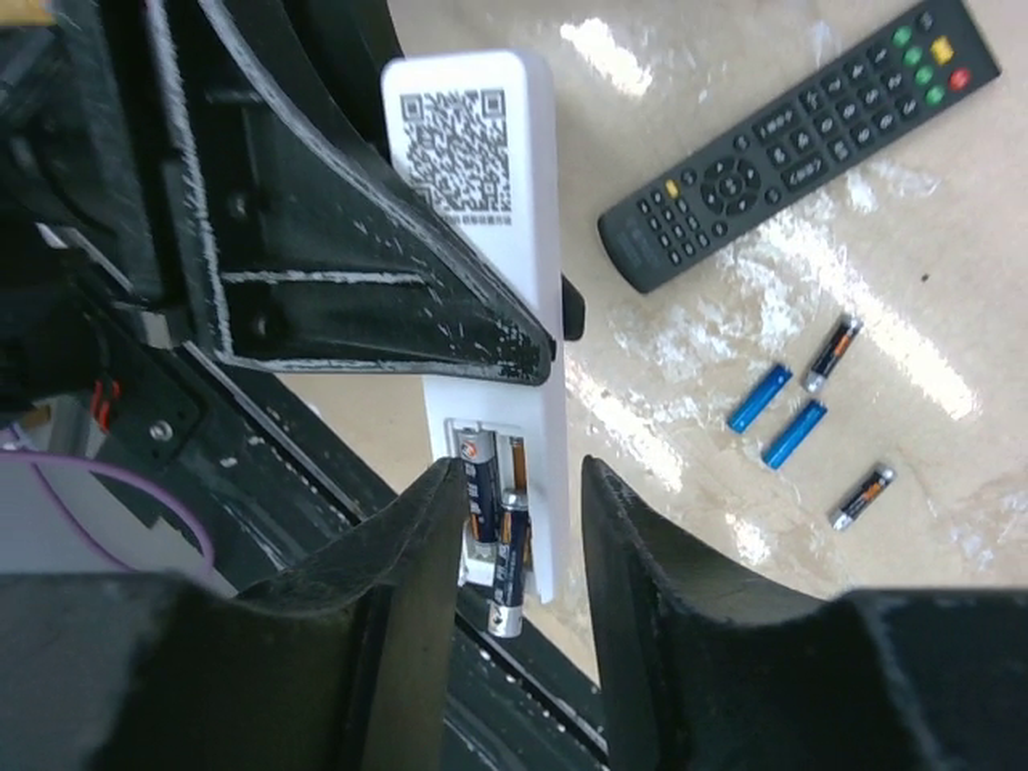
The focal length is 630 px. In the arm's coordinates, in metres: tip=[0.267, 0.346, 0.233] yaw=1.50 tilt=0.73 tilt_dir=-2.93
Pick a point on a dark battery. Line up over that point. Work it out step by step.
Dark battery: pixel (476, 442)
Spot straight below the gripper: (539, 450)
Gap right in the picture ≈ -0.018 m
Gap up in the picture ≈ 0.000 m
Picture right, in the arm's axes = (cos(yaw), sin(yaw)) = (cos(1.50), sin(1.50)) = (0.071, 0.997)
Picture up, in the arm's axes = (-sin(yaw), cos(yaw)) = (-0.997, 0.071)
Move = gap right * picture right + gap up * picture up = -0.018 * (0.071, 0.997) + 0.000 * (-0.997, 0.071) = (-0.001, -0.018) m
Goal = tip + move = (0.267, 0.346) + (-0.001, -0.018) = (0.266, 0.328) m
Distance to move = sqrt((-0.001)^2 + (-0.018)^2) = 0.018 m
Lined up already (within 0.02 m)? 0.018 < 0.02, so yes
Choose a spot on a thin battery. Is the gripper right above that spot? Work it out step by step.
Thin battery: pixel (872, 485)
Spot straight below the gripper: (539, 450)
Gap right in the picture ≈ 0.137 m
Gap up in the picture ≈ -0.062 m
Picture right, in the arm's axes = (cos(yaw), sin(yaw)) = (cos(1.50), sin(1.50)) = (0.071, 0.997)
Picture up, in the arm's axes = (-sin(yaw), cos(yaw)) = (-0.997, 0.071)
Move = gap right * picture right + gap up * picture up = 0.137 * (0.071, 0.997) + (-0.062) * (-0.997, 0.071) = (0.072, 0.132) m
Goal = tip + move = (0.267, 0.346) + (0.072, 0.132) = (0.339, 0.478) m
Distance to move = sqrt(0.072^2 + 0.132^2) = 0.150 m
Lined up (within 0.02 m)? 0.150 >= 0.02, so no
